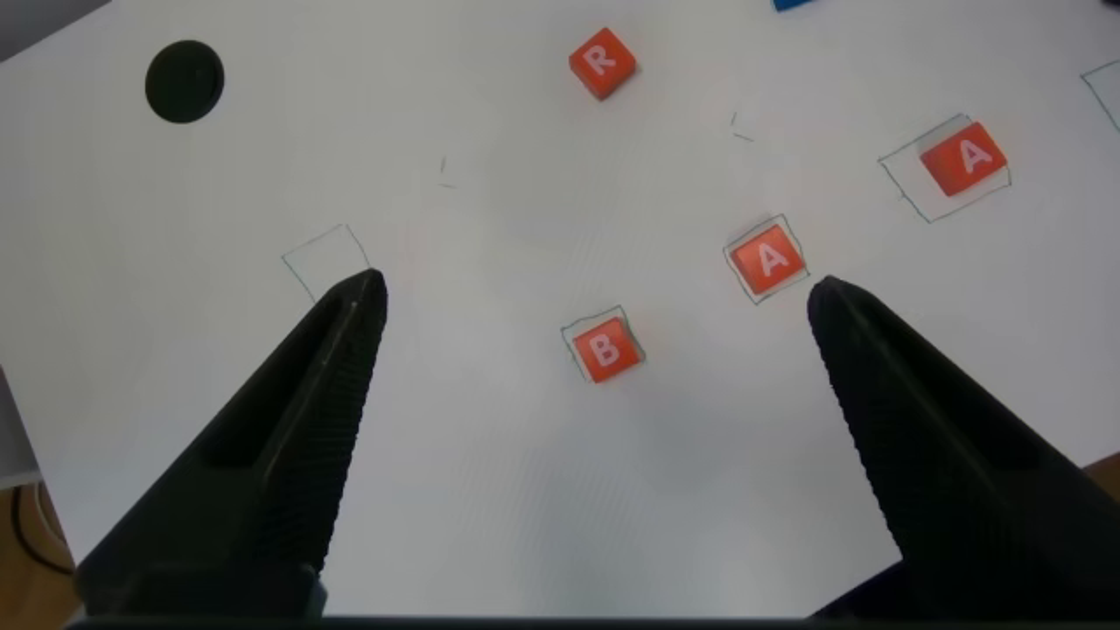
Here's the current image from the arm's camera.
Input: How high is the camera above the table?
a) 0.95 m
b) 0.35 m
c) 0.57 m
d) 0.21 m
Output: b
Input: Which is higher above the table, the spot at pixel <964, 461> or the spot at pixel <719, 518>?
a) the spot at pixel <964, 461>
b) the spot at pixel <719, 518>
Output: a
